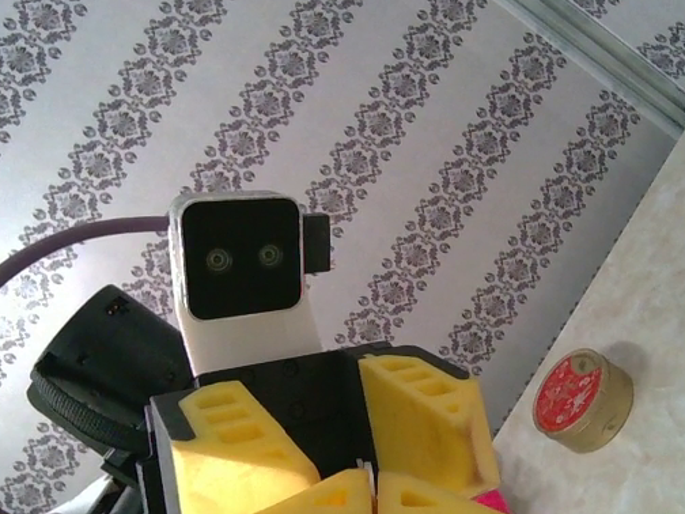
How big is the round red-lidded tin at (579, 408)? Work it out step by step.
Physical span ≈ 9.0 cm
Opposite edges: (558, 441), (610, 362)
Apparent span = √((610 − 558)² + (441 − 362)²) = 95 px
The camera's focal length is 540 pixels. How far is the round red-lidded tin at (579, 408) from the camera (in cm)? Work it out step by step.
Distance = focal length × physical span / apparent span = 540 × 9.0 / 95 = 51.2 cm
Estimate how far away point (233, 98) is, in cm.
67.7
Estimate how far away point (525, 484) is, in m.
0.578
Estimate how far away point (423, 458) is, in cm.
15.0
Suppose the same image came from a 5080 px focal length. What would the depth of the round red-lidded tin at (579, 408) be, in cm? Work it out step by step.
Distance = focal length × physical span / apparent span = 5080 × 9.0 / 95 = 481.3 cm
